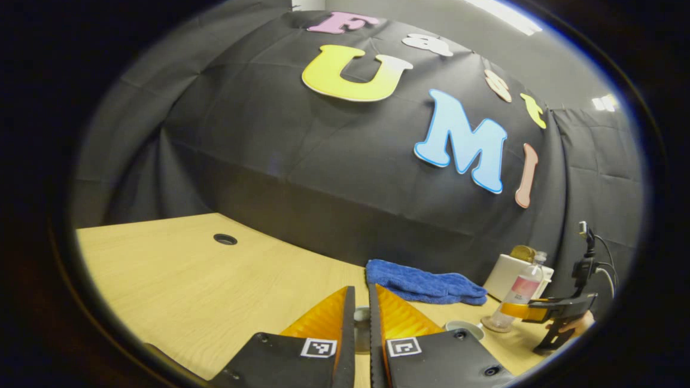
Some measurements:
Query: Tell me how far into the scene point 346,204 sits, measured from the camera.
Result: 52.0 centimetres
Query: How much distance separates the camera from point 281,165?
Result: 51.2 centimetres
Query: Tell me the distance from the camera to point 309,203.
Result: 51.8 centimetres
Query: Distance of point 264,214 from the lens?
Result: 52.1 centimetres
Query: Relative to the camera, is point 292,89 nearer than point 309,295?
Result: no
Query: Depth estimate for point 283,203, please.
Result: 51.7 centimetres
Query: Quick check: how far is point 283,203 from point 281,165?
Result: 12.0 centimetres
